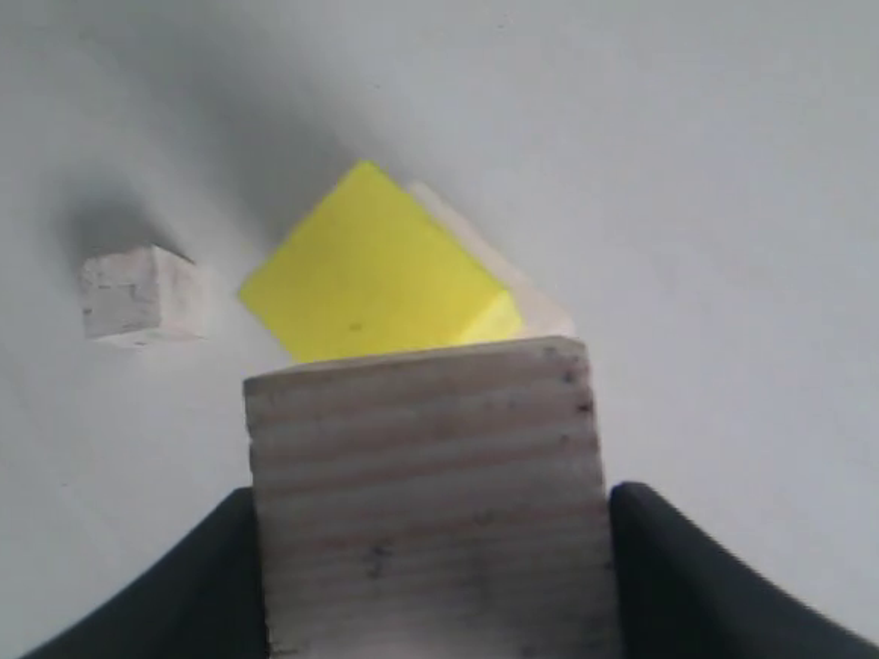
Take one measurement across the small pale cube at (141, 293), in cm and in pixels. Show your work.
Physical size ≈ 4.7 cm
Edges: (135, 248), (149, 344)
Apparent size = √((149 − 135)² + (344 − 248)²) = 97 px
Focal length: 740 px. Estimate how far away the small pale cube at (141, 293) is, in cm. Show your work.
Depth = focal length × physical size ÷ apparent size = 740 × 4.7 ÷ 97 = 35.9 cm
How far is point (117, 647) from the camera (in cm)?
7.3
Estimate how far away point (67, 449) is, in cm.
39.2
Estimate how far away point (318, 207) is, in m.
0.231
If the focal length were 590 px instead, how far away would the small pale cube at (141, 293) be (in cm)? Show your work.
Depth = focal length × physical size ÷ apparent size = 590 × 4.7 ÷ 97 = 28.6 cm
